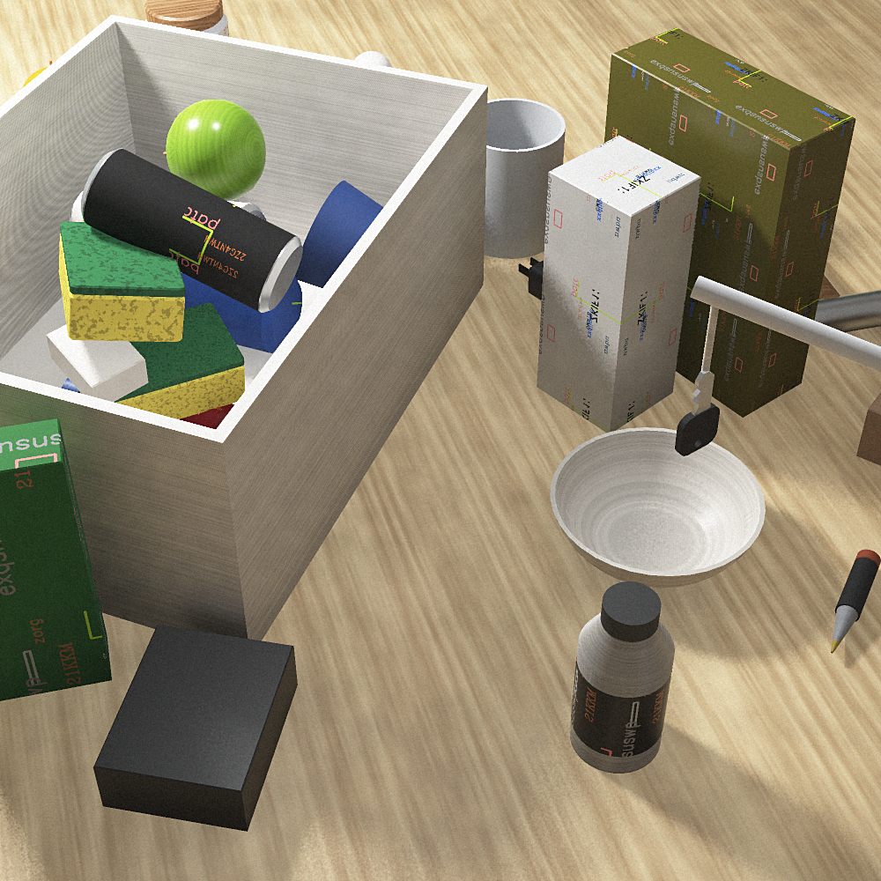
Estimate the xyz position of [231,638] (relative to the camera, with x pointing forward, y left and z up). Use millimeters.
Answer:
(850, 118, -111)

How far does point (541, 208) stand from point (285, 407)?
399 millimetres

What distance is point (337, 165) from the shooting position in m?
1.132

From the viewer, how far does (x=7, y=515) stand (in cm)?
77.2

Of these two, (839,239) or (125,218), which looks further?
(839,239)

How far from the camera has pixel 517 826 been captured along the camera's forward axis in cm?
79.9

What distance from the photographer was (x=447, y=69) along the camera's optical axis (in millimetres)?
1421

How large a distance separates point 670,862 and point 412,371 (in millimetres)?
400

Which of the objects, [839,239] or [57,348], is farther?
[839,239]

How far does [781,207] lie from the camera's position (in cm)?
93.3

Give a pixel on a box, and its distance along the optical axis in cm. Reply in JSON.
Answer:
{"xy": [744, 197], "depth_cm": 95.2}

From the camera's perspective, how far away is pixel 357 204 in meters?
1.056

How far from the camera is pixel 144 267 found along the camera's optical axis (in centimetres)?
91.9

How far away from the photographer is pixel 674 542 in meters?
0.951

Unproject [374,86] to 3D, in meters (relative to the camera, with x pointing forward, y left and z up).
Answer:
(1.076, 0.047, 0.252)

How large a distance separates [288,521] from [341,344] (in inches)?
4.33

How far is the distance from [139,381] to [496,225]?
35.5 centimetres

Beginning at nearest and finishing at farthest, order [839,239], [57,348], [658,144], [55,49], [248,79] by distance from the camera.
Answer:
[57,348] < [658,144] < [248,79] < [839,239] < [55,49]
